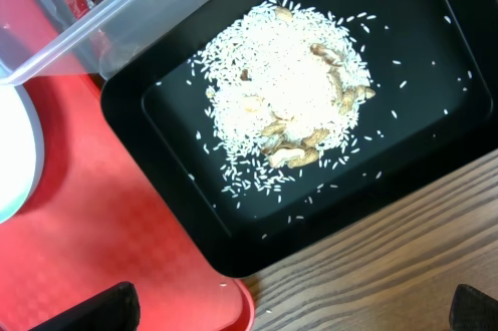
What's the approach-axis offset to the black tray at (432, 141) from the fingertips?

Approx. 18.1 cm.

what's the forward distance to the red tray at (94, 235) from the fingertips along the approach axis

Approx. 19.5 cm.

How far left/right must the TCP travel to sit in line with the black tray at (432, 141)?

11.0 cm right.

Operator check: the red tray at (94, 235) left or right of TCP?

Left.

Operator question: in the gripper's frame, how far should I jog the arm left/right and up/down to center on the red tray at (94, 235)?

19.8 cm left, 11.1 cm down.

